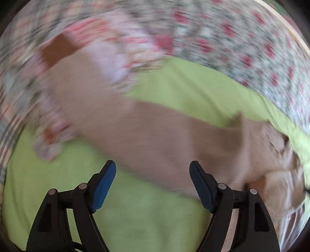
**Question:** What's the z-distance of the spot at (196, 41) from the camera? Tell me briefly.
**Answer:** Along the camera's viewing axis, the spot at (196, 41) is 0.266 m out.

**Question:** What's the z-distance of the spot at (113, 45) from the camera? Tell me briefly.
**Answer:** Along the camera's viewing axis, the spot at (113, 45) is 0.223 m out.

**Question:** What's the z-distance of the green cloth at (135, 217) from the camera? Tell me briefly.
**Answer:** Along the camera's viewing axis, the green cloth at (135, 217) is 0.122 m out.

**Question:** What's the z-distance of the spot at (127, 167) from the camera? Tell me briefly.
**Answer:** Along the camera's viewing axis, the spot at (127, 167) is 0.160 m out.

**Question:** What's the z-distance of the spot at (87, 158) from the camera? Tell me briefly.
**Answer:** Along the camera's viewing axis, the spot at (87, 158) is 0.163 m out.

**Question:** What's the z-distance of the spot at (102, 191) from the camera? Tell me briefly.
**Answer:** Along the camera's viewing axis, the spot at (102, 191) is 0.074 m out.

